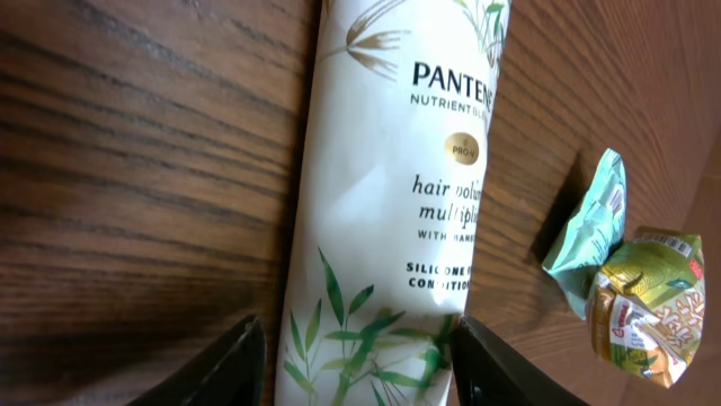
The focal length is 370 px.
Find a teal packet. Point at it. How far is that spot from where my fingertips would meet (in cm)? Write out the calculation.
Where the fingertips would meet: at (356, 335), depth ≈ 9.5 cm
Teal packet: at (589, 238), depth ≈ 22.5 cm
Forward = object depth − fingertip depth = 22.5 − 9.5 = 13.0 cm
Right of the fingertips ≈ 14.4 cm
Down from the fingertips ≈ -1.2 cm
Distance = √(forward² + right² + down²) = √(13.0² + 14.4² + (-1.2)²) = 19.4 cm
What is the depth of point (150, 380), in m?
0.095
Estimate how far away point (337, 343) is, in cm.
9.6
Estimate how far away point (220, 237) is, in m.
0.098
